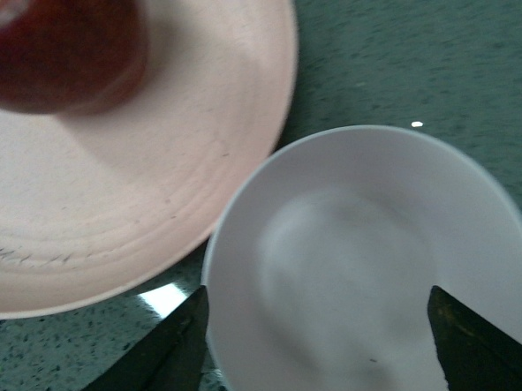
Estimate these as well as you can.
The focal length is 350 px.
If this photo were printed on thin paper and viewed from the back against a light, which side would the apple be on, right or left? right
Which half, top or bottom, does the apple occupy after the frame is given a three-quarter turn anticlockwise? top
